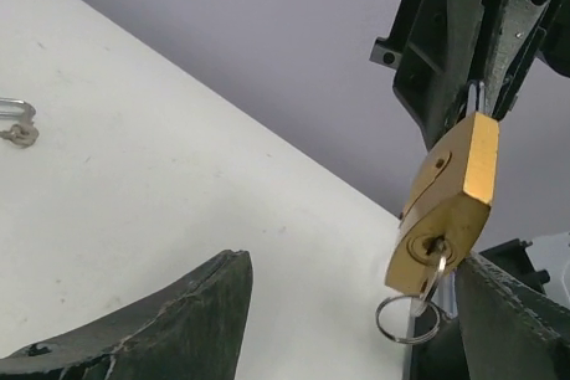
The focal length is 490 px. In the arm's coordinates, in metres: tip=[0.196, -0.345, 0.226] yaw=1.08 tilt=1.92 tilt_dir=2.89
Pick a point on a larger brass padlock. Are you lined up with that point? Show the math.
Larger brass padlock: at (447, 209)
Where the gripper would land if lowered straight down: below the picture
Gap right in the picture ≈ 0.008 m
Gap up in the picture ≈ -0.011 m (measured in the arm's xy plane; from this camera angle, the point appears above the landing spot)
Picture right, in the arm's axes = (cos(yaw), sin(yaw)) = (cos(1.08), sin(1.08)) = (0.471, 0.882)
Picture up, in the arm's axes = (-sin(yaw), cos(yaw)) = (-0.882, 0.471)
Move = gap right * picture right + gap up * picture up = 0.008 * (0.471, 0.882) + (-0.011) * (-0.882, 0.471) = (0.013, 0.002) m
New position = tip + move = (0.196, -0.345) + (0.013, 0.002) = (0.209, -0.343) m
Length of the move = sqrt(0.013^2 + 0.002^2) = 0.013 m
Lined up (within 0.02 m)? 0.013 < 0.02, so yes
